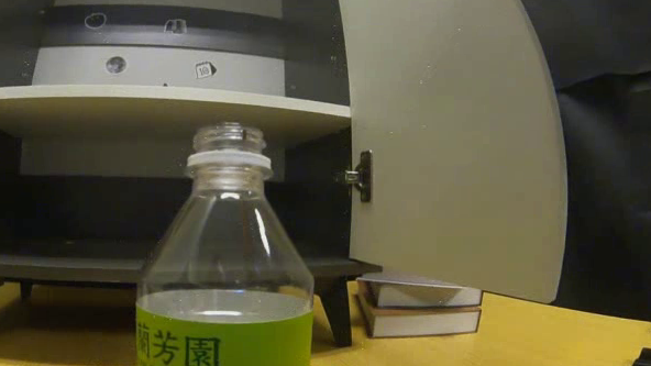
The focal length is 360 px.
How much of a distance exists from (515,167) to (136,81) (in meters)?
0.565

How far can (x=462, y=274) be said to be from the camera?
253mm

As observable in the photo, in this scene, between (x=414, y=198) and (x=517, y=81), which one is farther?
(x=414, y=198)

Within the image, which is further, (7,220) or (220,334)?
(7,220)

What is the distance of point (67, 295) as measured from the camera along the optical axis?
1.481ft

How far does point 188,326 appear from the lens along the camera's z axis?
0.278 feet

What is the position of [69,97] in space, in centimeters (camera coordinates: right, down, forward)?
(-22.8, -9.9, 26.0)

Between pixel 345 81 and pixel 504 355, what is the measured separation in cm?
43.7

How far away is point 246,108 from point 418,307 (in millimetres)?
349

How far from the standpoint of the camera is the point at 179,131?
44.9 centimetres

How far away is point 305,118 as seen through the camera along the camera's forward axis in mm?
400

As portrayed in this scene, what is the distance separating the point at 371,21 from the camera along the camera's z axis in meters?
0.369

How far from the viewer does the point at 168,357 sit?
0.083 meters

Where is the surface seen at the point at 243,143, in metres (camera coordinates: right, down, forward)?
(-0.027, -0.015, 0.117)

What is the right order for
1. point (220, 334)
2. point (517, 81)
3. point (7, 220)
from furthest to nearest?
point (7, 220) > point (517, 81) > point (220, 334)

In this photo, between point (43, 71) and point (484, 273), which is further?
point (43, 71)

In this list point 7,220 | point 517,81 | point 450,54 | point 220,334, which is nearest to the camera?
point 220,334

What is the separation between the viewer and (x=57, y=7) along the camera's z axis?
1.459ft

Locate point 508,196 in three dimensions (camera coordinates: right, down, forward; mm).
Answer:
(130, 6, 225)

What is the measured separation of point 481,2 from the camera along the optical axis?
230mm

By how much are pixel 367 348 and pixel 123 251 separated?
1.088 ft

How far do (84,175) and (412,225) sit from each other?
1.574 feet

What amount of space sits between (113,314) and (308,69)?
518 millimetres
